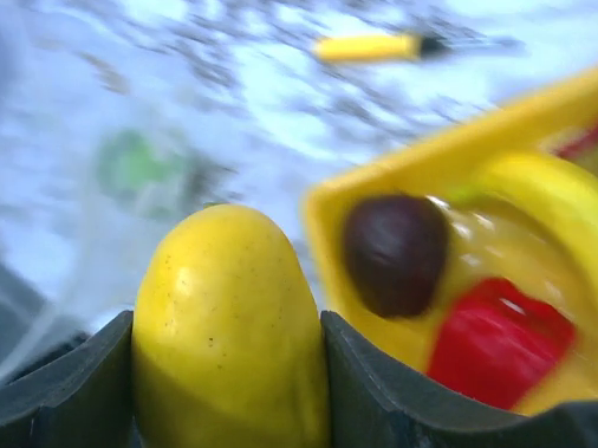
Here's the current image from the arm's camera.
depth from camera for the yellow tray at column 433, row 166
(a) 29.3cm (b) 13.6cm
a
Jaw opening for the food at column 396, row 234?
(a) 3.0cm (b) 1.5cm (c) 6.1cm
c
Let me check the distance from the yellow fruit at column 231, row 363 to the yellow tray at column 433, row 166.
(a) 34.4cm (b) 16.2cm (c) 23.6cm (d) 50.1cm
c
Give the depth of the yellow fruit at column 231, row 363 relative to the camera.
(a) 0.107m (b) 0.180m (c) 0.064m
a
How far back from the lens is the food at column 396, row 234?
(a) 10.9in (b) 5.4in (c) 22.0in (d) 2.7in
a
